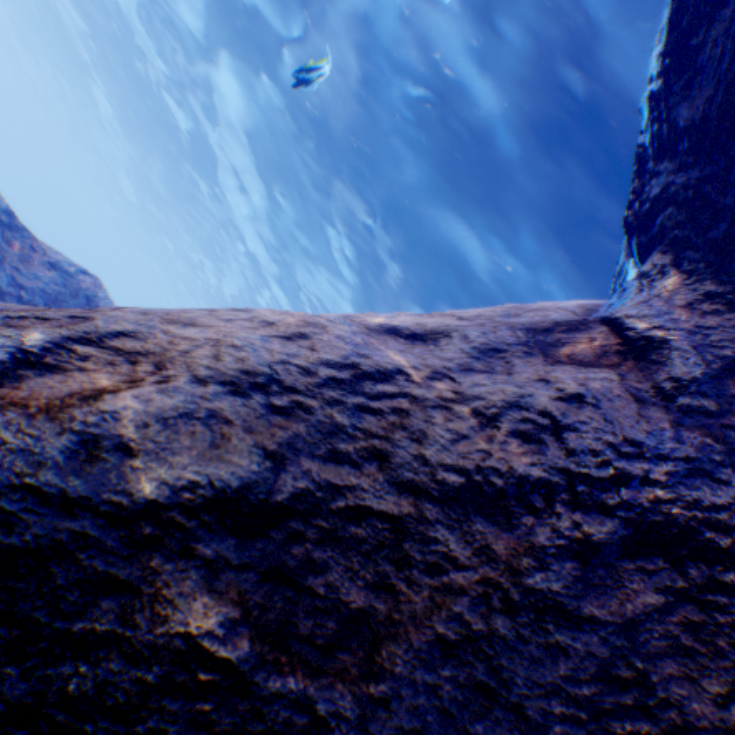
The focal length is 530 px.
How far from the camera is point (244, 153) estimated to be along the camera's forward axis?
19237mm

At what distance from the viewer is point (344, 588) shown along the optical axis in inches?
63.3

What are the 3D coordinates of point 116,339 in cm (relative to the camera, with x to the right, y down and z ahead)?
(-91, -11, 192)

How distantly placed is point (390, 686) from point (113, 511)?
0.91 metres

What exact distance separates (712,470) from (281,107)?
15.8 metres

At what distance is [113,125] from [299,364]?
39408 millimetres

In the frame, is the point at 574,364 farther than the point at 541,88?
No

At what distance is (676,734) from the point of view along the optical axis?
62.9 inches

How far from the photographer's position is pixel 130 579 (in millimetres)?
1431

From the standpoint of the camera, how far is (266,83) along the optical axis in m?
15.0

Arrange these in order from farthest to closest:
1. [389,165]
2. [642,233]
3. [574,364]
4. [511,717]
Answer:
[389,165]
[642,233]
[574,364]
[511,717]

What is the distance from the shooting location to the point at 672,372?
235 cm

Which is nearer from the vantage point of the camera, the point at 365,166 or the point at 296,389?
the point at 296,389

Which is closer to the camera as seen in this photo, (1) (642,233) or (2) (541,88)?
(1) (642,233)

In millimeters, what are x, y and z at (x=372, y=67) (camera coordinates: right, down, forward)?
(105, -6460, 11053)

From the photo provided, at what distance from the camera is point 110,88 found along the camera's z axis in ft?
96.6

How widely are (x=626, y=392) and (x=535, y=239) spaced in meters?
8.67

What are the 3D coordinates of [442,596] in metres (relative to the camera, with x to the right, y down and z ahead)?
(0.23, 0.71, 1.69)

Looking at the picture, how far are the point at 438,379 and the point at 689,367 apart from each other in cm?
109

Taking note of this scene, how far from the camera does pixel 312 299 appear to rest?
73.4 ft

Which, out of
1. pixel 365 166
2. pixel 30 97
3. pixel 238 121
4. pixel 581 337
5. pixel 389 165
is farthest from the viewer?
pixel 30 97

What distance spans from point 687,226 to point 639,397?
1.24 m

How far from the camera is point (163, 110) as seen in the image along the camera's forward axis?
2397 centimetres
